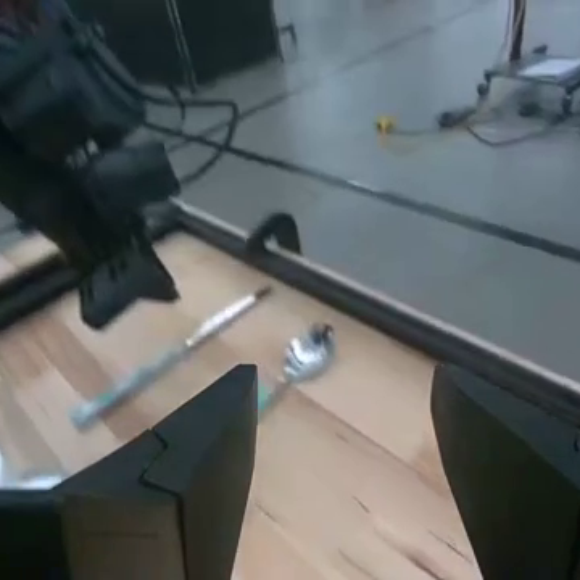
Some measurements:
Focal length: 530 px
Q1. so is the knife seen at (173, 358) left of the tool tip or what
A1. Yes

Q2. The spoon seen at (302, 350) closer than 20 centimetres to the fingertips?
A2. No

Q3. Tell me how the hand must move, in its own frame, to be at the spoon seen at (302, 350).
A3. 0.5 centimetres left, 15.2 centimetres down, 31.8 centimetres forward

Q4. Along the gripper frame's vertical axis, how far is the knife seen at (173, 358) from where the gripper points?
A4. 17.6 centimetres down

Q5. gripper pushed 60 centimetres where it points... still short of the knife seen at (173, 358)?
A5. No

